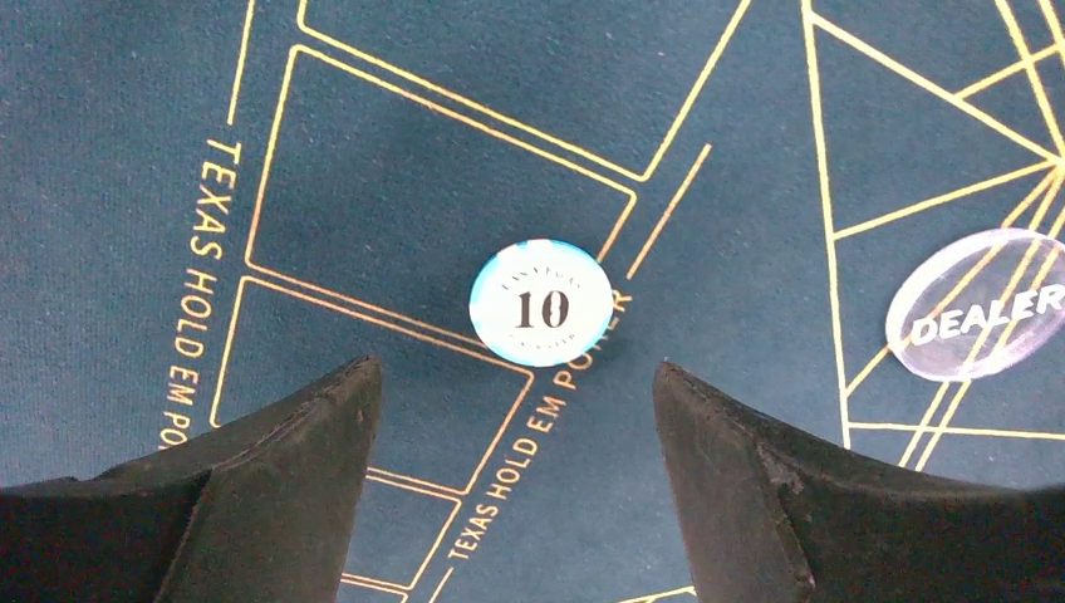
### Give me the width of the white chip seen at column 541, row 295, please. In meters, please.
0.040 m

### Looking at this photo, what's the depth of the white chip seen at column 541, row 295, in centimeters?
15.1 cm

